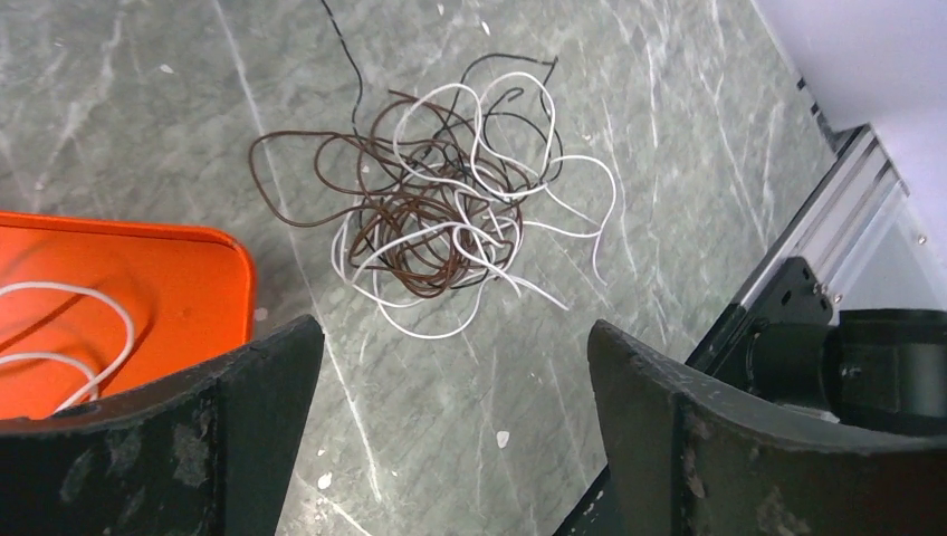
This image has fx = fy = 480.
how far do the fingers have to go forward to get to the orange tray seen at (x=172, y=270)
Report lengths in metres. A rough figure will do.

0.06

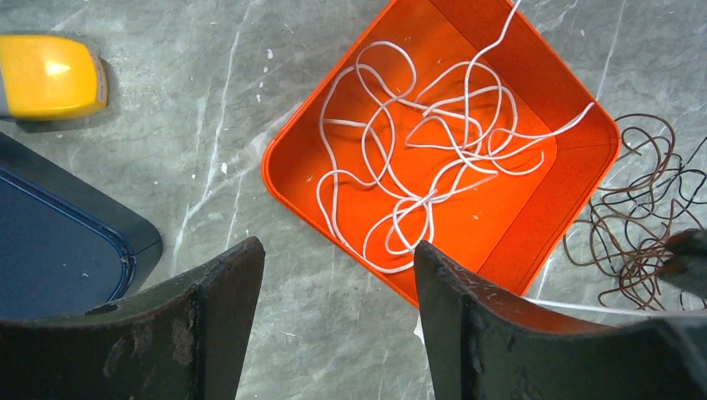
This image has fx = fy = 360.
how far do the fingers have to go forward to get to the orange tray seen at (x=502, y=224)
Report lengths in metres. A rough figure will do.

0.09

